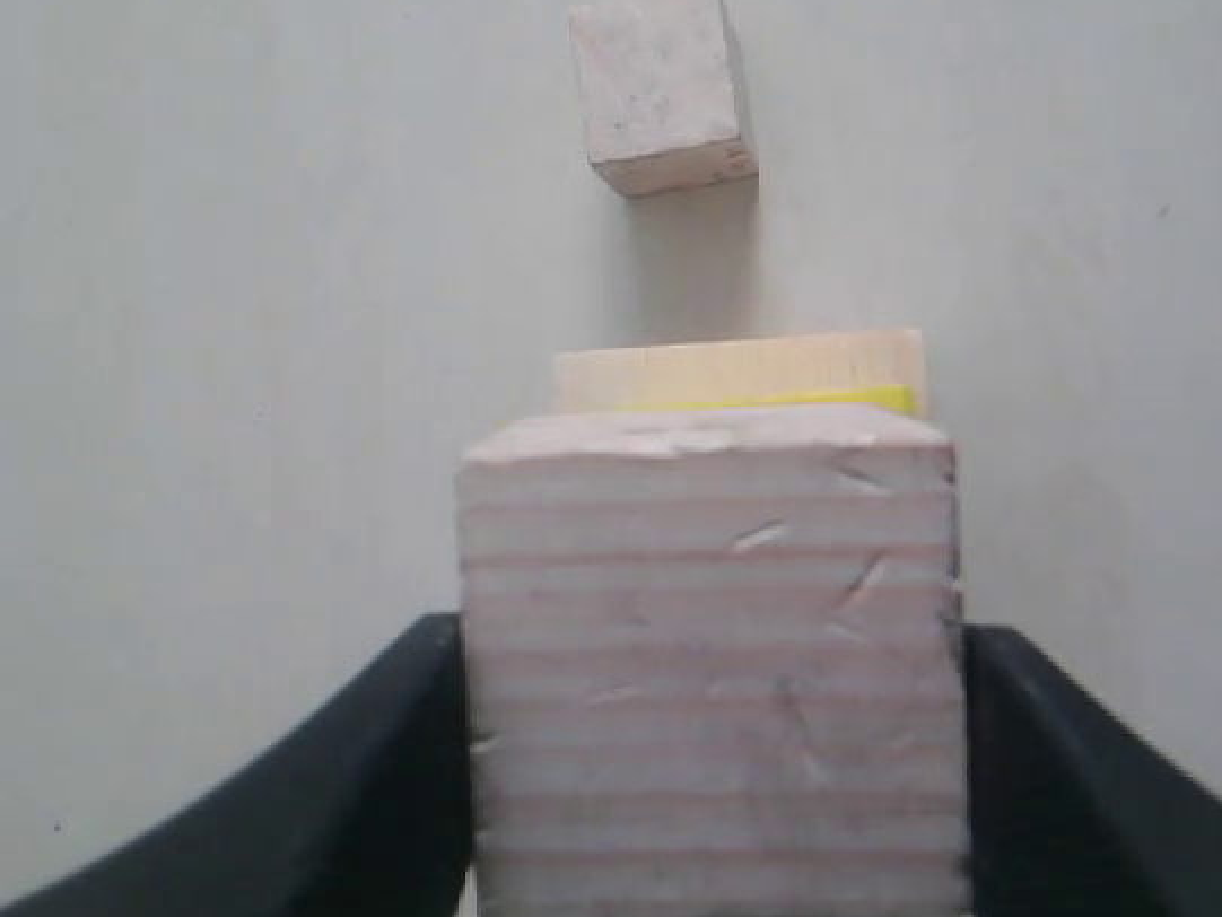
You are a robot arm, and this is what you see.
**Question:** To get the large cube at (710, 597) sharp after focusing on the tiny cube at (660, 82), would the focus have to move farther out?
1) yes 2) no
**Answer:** 2

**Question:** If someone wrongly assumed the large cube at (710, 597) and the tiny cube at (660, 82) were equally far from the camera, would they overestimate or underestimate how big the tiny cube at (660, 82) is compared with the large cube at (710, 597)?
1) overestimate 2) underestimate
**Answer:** 2

